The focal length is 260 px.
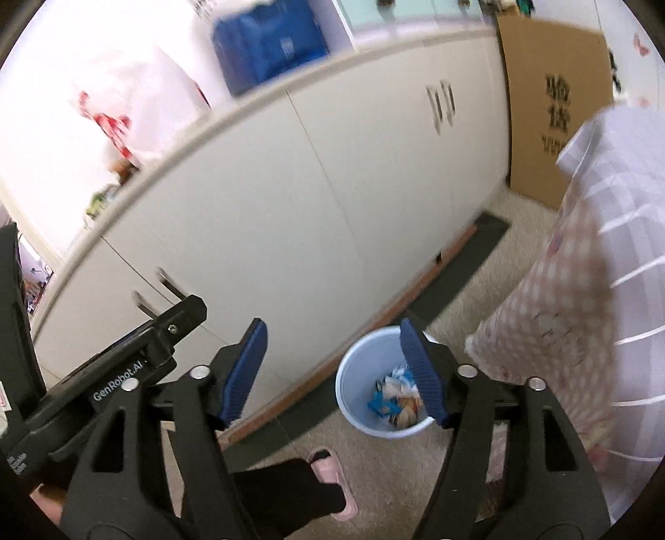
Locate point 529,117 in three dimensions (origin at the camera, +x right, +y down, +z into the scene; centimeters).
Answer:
(76.1, -54.0, 66.4)

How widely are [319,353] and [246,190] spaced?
1.744ft

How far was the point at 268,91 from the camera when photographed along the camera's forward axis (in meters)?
0.329

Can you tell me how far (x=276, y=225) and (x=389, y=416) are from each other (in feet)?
1.890

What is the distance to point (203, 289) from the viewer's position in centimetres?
42.3

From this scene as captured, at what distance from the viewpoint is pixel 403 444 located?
21.76 inches

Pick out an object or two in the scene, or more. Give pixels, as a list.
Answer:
- bedcover [582,312]
- slipper [333,478]

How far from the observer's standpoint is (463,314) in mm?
745

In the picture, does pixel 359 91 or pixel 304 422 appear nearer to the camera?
pixel 359 91

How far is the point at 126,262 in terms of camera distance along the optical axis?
31.5 cm

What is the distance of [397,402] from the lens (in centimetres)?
60.0

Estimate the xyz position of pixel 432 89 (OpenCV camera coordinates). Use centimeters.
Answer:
(24.4, -41.2, 50.0)

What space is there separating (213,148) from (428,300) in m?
0.781

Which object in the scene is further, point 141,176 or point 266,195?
point 266,195

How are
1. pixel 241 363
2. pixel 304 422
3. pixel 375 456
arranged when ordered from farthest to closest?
pixel 304 422, pixel 375 456, pixel 241 363

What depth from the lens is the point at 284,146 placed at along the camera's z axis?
391mm

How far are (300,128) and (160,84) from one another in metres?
0.294

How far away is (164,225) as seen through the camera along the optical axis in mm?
333
